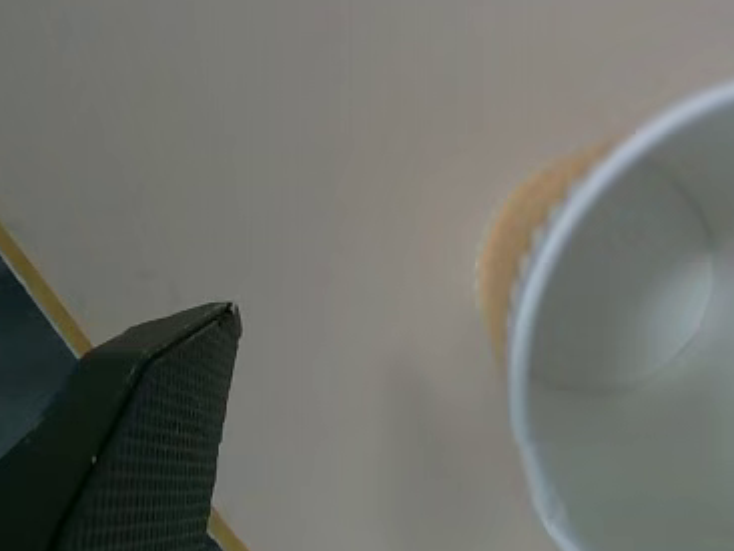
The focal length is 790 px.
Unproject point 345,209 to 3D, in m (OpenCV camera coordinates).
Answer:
(-0.004, -0.014, 0.173)

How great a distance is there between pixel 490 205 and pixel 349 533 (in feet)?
0.27

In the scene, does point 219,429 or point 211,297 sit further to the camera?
point 211,297

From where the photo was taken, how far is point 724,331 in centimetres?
17.1

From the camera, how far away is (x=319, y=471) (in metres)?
0.18

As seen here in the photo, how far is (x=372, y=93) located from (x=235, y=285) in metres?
0.05

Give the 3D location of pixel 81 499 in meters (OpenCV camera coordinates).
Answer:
(-0.022, 0.017, 0.065)

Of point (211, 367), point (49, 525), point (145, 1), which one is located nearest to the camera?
point (49, 525)

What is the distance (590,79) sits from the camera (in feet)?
0.57

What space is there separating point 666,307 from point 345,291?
0.07 m

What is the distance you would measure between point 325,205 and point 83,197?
0.05m

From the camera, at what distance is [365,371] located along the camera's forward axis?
7.02 inches

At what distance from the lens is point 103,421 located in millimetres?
71

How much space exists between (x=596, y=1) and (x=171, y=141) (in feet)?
0.32

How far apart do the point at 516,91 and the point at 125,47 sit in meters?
0.08

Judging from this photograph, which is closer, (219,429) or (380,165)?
(219,429)

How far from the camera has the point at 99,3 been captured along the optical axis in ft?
0.53

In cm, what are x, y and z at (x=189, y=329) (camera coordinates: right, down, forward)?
(-2.0, 0.6, 9.1)

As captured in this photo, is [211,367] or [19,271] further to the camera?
[19,271]

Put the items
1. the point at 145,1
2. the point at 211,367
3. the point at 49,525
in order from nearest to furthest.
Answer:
the point at 49,525, the point at 211,367, the point at 145,1

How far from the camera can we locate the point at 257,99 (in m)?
0.17

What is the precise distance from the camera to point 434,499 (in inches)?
7.26

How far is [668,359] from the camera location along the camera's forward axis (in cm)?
17.8
